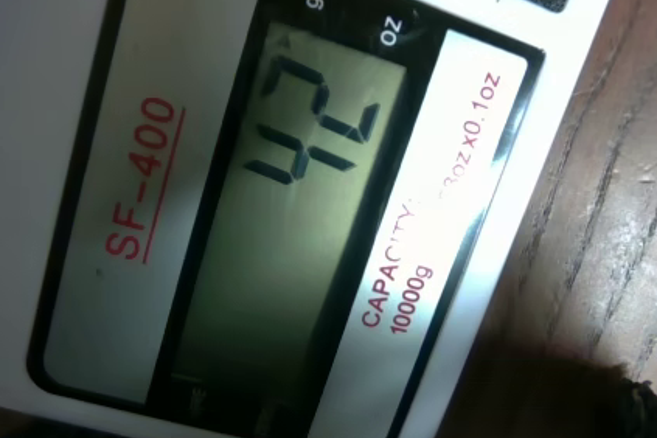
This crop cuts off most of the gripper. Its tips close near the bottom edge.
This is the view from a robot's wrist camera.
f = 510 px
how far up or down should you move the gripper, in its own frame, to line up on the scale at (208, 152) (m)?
up by 0.052
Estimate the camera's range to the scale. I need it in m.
0.070
